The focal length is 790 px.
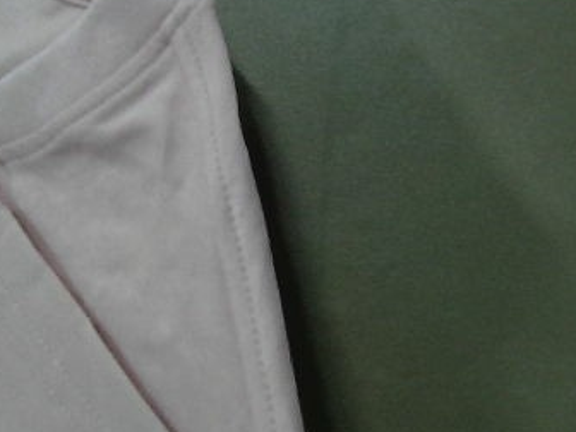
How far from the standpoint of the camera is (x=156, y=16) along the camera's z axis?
201 millimetres

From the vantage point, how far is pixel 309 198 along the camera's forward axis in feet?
0.66

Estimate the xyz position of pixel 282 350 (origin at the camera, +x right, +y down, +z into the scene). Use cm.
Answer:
(-0.1, 3.1, 18.1)

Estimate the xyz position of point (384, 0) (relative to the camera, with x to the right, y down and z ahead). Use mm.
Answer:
(24, -54, 200)

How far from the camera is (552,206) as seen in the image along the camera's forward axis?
19.7cm

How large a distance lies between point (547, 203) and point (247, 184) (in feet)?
0.24

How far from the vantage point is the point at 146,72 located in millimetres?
202

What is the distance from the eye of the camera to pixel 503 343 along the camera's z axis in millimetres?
198

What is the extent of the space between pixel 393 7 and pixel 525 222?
0.06 meters

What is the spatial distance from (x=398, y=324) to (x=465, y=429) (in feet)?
0.10

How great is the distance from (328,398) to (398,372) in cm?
1.9

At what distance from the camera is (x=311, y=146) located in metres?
0.20

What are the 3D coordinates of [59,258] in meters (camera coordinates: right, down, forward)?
(-0.061, 0.011, 0.207)

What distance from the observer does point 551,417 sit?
0.20m

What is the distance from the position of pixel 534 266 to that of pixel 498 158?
28mm

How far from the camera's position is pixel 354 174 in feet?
0.66

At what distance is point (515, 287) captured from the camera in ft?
0.65

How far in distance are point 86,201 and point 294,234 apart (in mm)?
55
